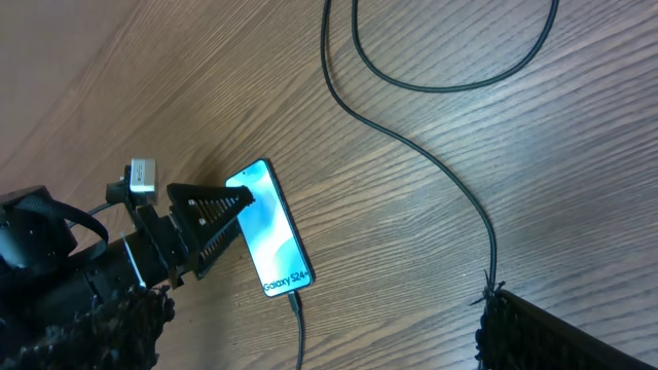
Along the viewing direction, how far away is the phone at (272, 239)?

0.400 metres

